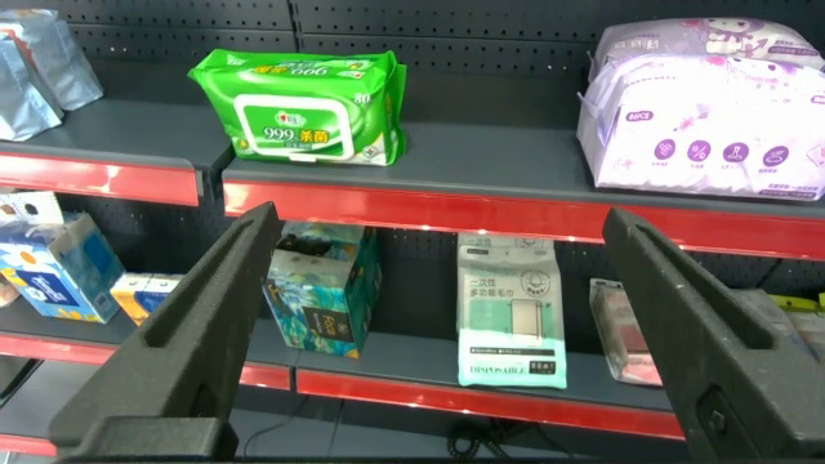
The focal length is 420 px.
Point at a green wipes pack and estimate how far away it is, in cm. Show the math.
Pixel: (299, 106)
Endpoints: (212, 106), (401, 109)
Span in the image = sqrt((401 - 212)^2 + (109 - 106)^2) = 189 px
Real span ≈ 18.6 cm
Distance = focal length * real span / span in the image = 420 * 18.6 / 189 = 41.3 cm
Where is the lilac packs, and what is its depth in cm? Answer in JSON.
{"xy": [703, 110], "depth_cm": 36.3}
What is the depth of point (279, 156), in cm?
44.9
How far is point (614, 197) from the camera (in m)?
0.406
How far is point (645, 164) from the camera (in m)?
0.392
